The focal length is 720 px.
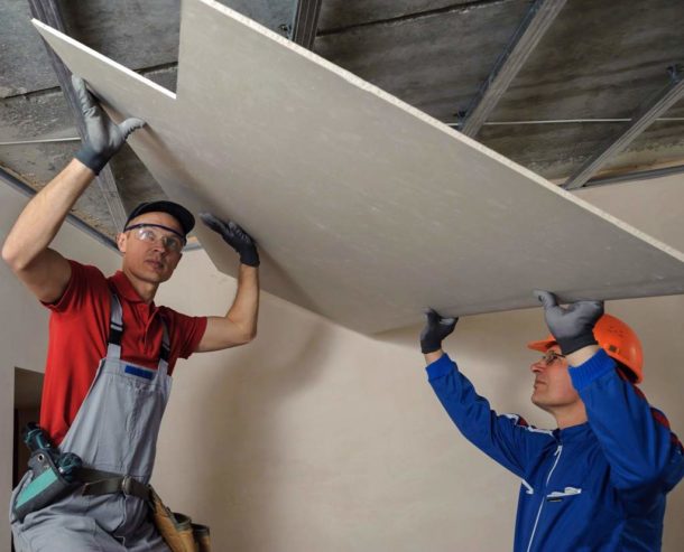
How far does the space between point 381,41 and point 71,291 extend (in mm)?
1252

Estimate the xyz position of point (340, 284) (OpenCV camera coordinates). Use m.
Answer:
(-0.01, 0.04, 2.82)

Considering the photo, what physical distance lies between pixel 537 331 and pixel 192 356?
1693mm

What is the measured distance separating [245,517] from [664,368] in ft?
6.87

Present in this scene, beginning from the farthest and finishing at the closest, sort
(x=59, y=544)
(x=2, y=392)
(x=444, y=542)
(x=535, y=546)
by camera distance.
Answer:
1. (x=444, y=542)
2. (x=2, y=392)
3. (x=535, y=546)
4. (x=59, y=544)

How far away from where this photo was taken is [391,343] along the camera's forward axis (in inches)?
140

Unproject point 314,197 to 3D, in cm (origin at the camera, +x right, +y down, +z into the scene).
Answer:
(-8, -22, 203)

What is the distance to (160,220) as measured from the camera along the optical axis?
8.03ft

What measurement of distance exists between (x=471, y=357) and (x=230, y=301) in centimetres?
122

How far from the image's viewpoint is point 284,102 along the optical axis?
1.56 metres

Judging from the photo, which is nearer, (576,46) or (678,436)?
(576,46)

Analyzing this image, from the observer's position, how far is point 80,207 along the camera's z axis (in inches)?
134

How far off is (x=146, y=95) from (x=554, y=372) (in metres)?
1.69

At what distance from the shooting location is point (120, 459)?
2115 millimetres

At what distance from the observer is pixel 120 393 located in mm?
2141

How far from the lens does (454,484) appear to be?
3.39 metres

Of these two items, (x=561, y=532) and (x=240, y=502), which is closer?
(x=561, y=532)

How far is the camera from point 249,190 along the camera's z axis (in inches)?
85.6

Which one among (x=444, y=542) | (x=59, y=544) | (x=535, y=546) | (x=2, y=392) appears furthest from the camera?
(x=444, y=542)

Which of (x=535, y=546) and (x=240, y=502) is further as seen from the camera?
(x=240, y=502)

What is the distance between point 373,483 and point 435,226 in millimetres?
1845

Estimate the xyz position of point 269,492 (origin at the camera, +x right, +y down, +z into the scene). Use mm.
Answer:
(-342, 1024, 3400)

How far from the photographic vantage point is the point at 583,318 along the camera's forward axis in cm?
204
